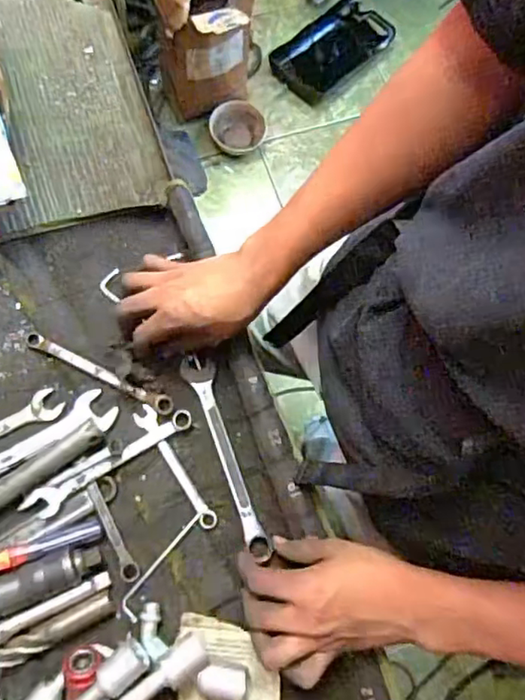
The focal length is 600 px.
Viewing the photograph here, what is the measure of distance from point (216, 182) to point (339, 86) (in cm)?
42.7

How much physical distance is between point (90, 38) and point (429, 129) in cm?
45.3

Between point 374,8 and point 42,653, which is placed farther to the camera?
point 374,8

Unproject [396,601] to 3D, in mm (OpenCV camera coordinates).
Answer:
(99, 185, 475)

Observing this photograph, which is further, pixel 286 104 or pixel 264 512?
pixel 286 104

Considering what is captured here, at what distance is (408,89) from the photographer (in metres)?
0.426

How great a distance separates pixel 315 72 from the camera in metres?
1.526

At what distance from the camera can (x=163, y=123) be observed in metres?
1.416

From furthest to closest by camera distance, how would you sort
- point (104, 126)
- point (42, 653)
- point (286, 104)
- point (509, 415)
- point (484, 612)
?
point (286, 104)
point (104, 126)
point (42, 653)
point (484, 612)
point (509, 415)

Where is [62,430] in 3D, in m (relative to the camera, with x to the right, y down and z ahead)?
(-0.190, 0.075, 0.560)

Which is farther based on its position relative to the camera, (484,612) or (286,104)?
(286,104)

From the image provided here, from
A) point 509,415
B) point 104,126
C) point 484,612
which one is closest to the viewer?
point 509,415

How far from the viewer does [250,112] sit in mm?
1455

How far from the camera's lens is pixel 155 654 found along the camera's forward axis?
50.6cm

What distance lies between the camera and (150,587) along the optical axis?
21.29 inches

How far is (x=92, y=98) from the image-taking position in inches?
25.61

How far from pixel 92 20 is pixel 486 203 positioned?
1.885 feet

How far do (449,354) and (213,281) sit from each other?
0.233 meters

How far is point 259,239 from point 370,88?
1212 millimetres

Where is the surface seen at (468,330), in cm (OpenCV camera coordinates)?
(11.4, -1.3, 34.4)

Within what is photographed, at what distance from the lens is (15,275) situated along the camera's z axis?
0.591m

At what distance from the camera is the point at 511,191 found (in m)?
0.321

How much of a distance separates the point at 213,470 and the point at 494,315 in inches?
12.99
